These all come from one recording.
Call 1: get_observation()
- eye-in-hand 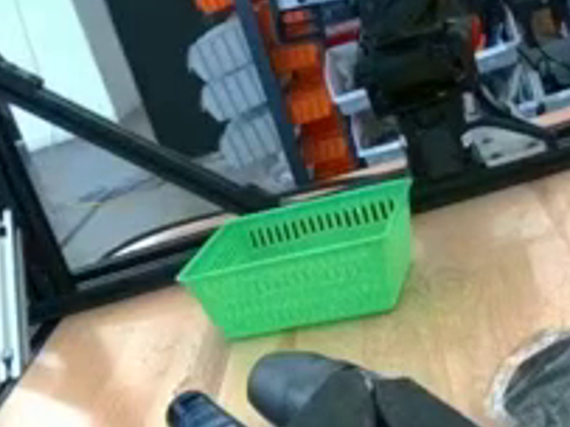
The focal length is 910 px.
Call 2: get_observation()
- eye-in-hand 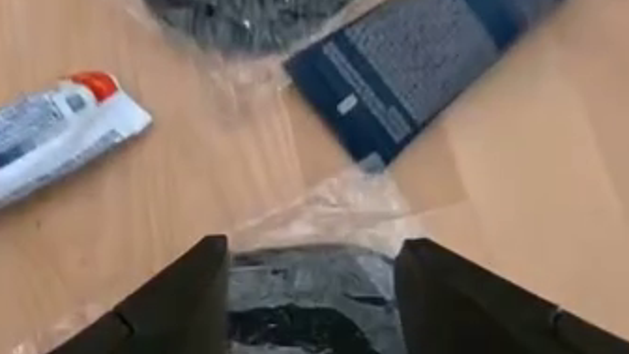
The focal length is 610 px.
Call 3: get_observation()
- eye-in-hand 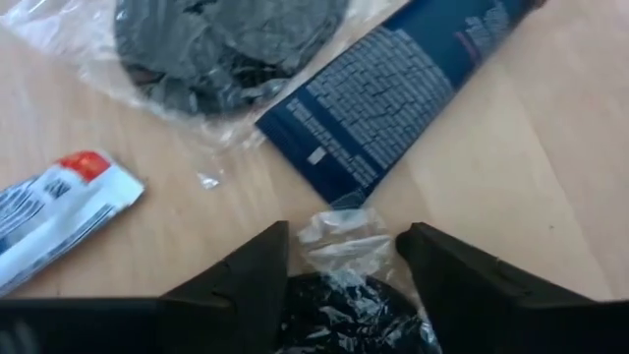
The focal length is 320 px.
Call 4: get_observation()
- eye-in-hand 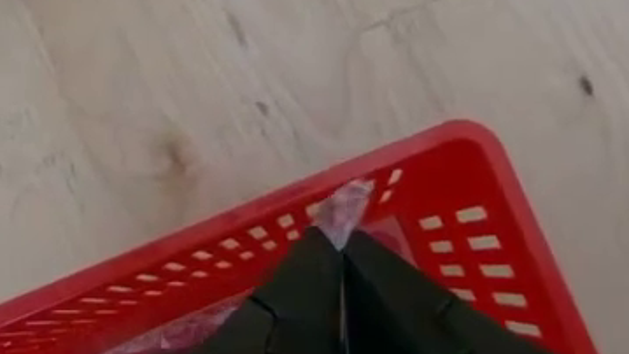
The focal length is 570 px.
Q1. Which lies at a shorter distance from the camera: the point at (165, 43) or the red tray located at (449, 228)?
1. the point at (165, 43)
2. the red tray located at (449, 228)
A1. 2

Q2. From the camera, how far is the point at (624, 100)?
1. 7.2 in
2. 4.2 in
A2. 1

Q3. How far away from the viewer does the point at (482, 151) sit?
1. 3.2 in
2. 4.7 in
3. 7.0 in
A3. 2

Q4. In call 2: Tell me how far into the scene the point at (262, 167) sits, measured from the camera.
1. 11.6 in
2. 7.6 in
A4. 2

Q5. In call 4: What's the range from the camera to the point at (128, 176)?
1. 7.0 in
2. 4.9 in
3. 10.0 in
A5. 1

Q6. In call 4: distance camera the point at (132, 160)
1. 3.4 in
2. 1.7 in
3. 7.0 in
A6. 3

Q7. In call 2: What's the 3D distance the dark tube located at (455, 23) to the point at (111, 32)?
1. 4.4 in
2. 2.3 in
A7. 1

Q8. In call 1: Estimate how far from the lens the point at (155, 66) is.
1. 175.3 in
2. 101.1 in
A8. 1

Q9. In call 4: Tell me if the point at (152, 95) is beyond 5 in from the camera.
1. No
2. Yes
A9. 2

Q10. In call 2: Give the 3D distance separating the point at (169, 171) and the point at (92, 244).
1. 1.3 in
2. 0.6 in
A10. 1

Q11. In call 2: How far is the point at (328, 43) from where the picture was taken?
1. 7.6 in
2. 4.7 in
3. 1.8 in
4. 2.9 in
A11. 1

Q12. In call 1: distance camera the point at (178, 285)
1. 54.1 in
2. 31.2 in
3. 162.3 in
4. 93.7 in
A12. 2

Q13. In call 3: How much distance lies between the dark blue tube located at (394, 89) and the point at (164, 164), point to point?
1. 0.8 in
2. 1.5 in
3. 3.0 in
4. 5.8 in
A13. 3

